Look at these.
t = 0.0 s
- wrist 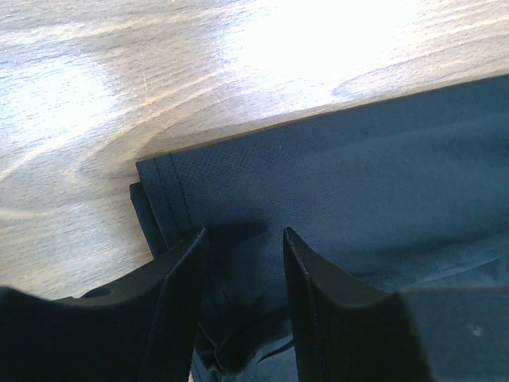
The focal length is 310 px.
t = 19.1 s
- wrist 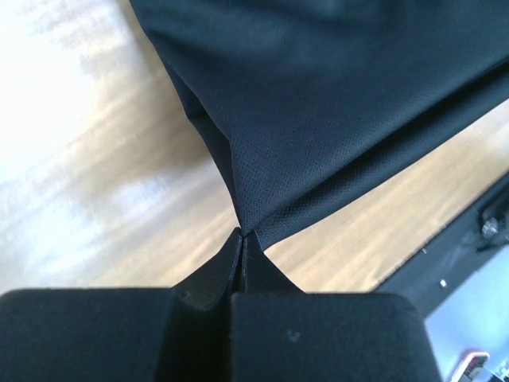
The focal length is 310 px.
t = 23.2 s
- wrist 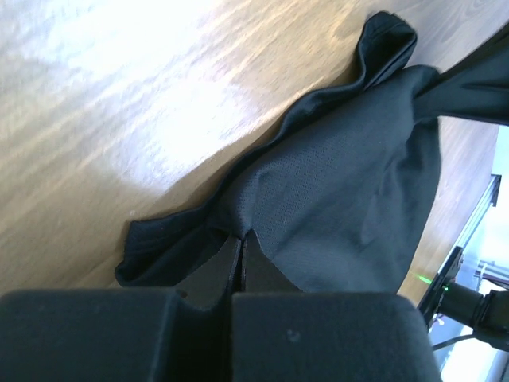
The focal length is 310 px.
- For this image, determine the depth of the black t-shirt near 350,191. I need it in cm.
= 21.3
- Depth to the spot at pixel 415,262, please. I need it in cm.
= 42.9
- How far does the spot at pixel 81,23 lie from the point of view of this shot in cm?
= 9.8
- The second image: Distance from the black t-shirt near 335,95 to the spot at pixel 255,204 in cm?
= 7.1
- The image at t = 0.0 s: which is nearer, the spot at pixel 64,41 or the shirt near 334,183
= spot at pixel 64,41
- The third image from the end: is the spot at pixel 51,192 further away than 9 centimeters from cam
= Yes.
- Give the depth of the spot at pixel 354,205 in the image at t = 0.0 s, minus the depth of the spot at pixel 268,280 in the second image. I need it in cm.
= 8.9
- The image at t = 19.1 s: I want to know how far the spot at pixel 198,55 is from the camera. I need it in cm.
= 16.3
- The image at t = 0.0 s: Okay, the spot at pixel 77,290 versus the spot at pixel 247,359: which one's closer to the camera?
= spot at pixel 77,290
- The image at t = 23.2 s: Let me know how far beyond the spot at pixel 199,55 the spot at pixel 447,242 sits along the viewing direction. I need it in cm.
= 40.5
